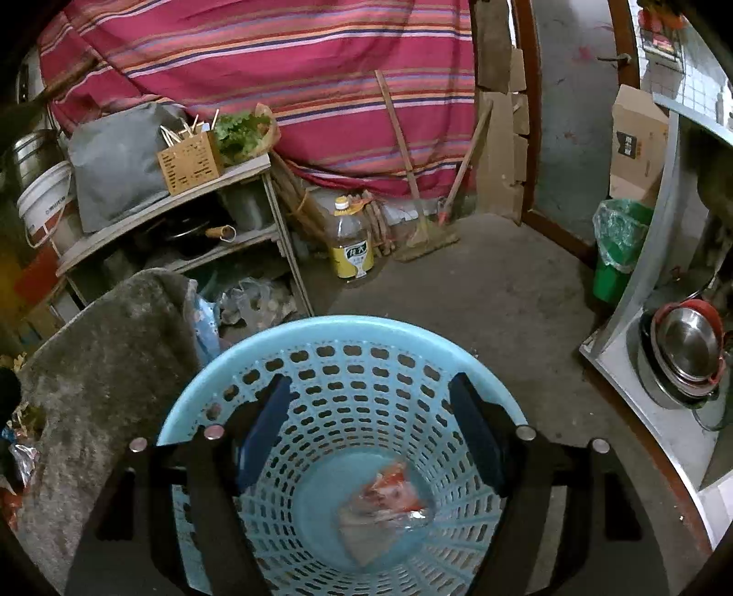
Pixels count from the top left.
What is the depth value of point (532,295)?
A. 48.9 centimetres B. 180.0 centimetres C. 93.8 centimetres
C

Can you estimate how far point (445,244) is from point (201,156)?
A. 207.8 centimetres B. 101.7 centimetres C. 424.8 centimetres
B

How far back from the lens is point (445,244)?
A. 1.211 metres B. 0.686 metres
A

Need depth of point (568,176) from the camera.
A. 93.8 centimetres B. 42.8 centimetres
A

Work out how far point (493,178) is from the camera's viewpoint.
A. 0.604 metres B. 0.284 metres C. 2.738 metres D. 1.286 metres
D

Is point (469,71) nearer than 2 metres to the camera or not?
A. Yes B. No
A

